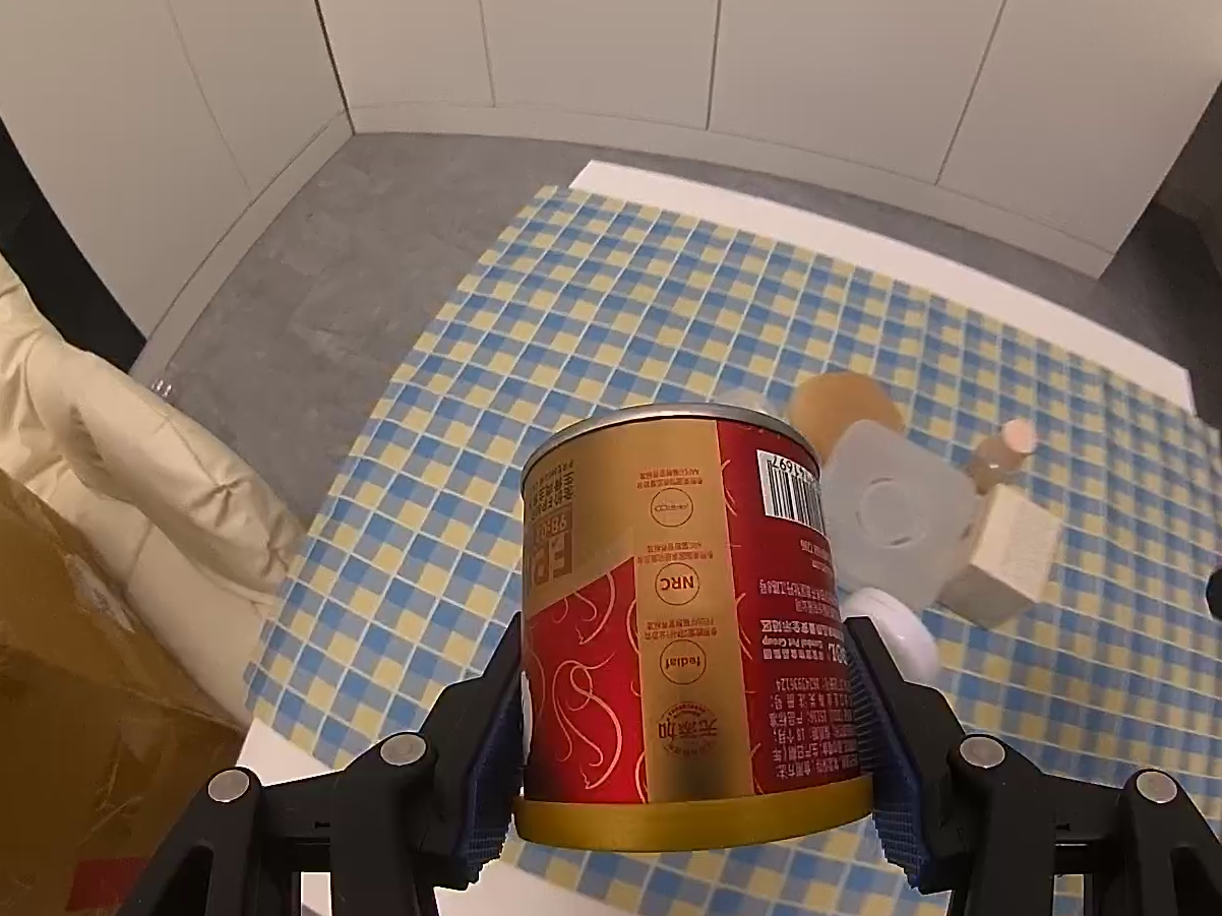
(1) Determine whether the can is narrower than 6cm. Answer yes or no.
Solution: yes
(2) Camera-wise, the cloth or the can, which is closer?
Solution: The can is nearer the lens.
